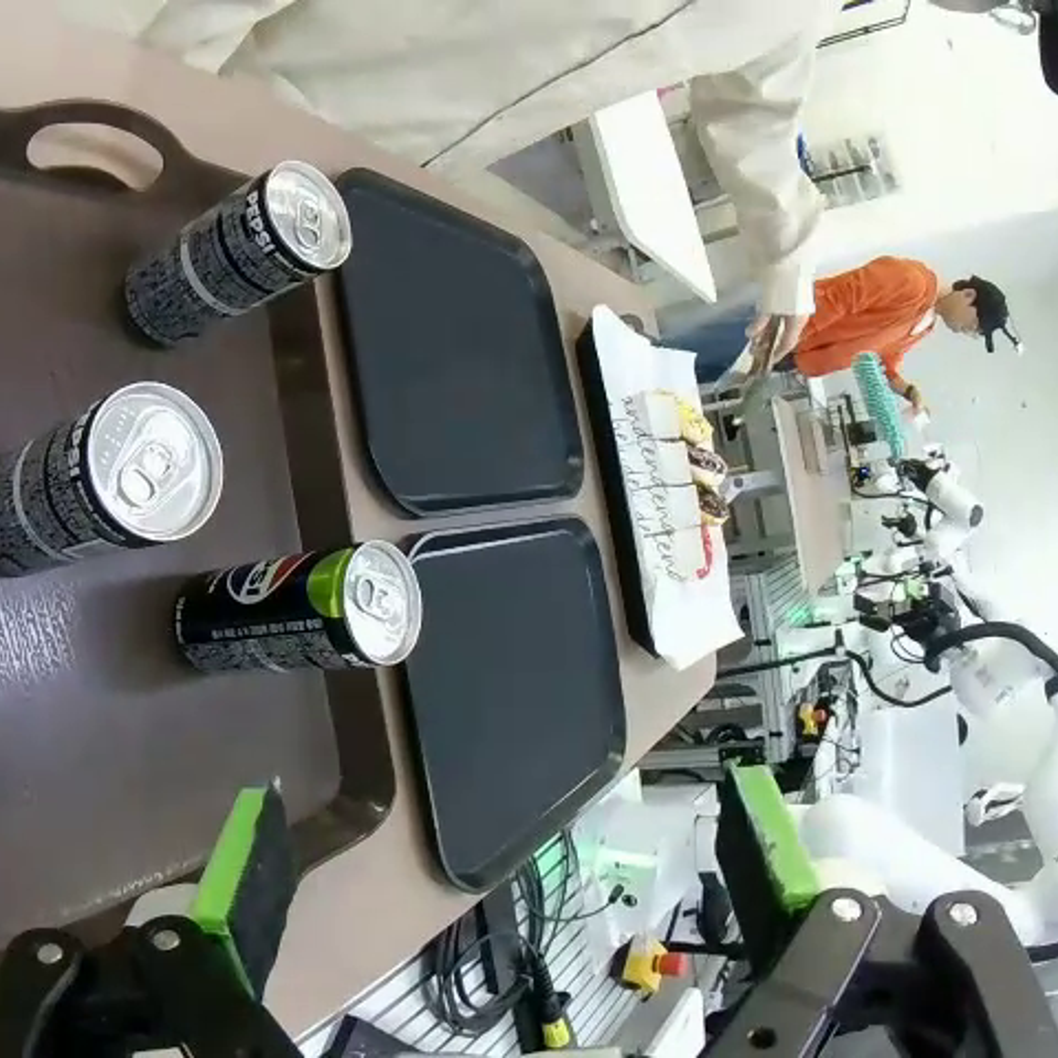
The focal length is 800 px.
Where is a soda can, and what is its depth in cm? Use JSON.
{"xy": [340, 607], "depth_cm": 30.5}
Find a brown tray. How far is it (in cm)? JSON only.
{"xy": [60, 765], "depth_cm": 31.3}
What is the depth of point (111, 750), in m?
0.335
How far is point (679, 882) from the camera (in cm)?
103.3
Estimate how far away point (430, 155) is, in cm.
68.3
